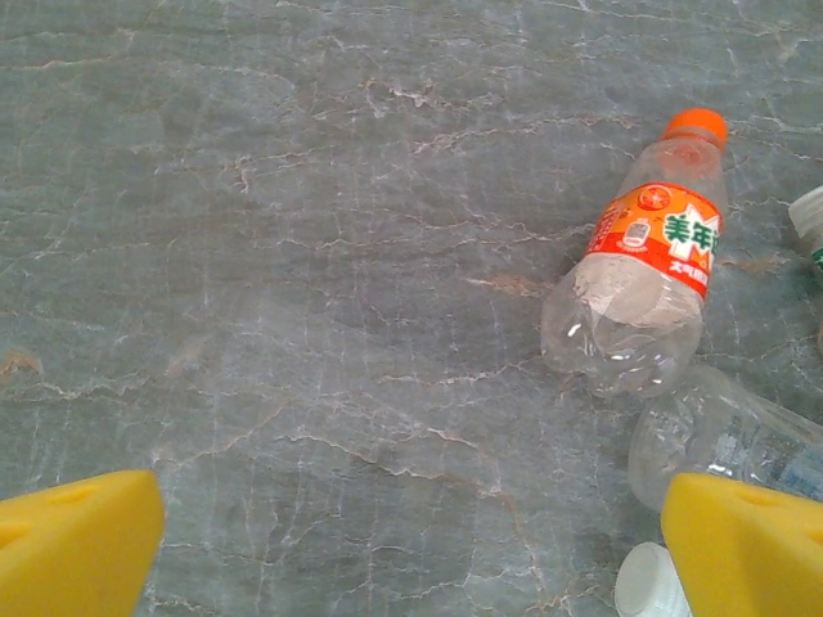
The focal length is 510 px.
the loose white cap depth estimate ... 0.184m
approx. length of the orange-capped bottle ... 0.110m
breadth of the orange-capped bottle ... 0.055m
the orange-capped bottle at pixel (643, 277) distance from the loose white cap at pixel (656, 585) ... 0.117m
